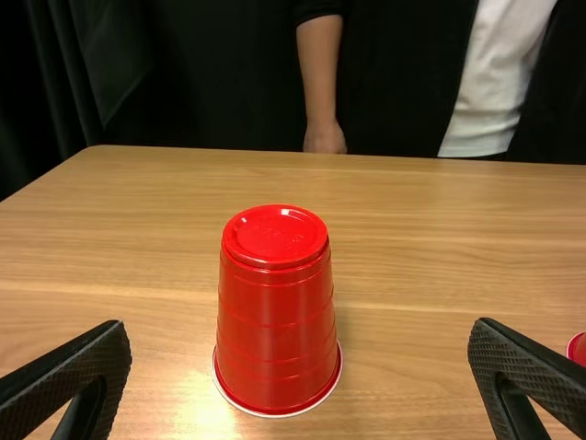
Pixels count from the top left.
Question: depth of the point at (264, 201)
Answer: Somewhere near 46.9 cm.

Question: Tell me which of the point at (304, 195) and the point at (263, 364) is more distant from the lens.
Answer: the point at (304, 195)

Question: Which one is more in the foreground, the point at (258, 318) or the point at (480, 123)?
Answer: The point at (258, 318) is closer.

